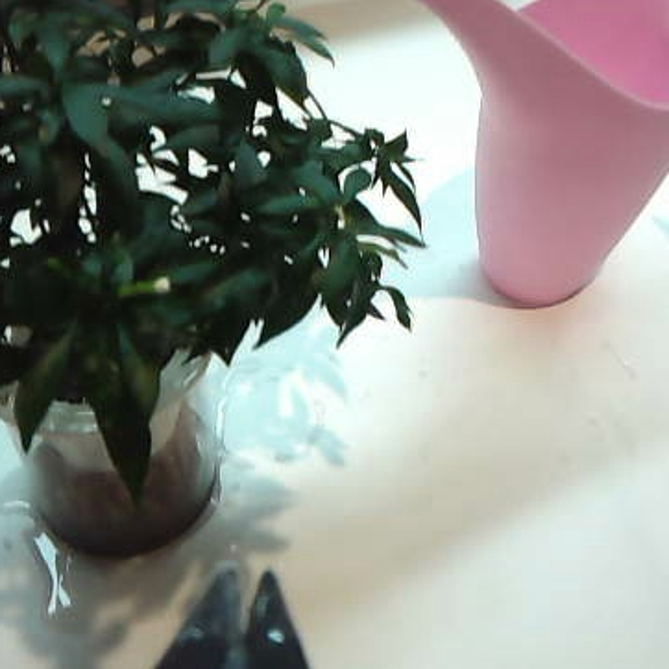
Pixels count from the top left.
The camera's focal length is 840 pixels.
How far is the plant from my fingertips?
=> roughly 15.4 centimeters
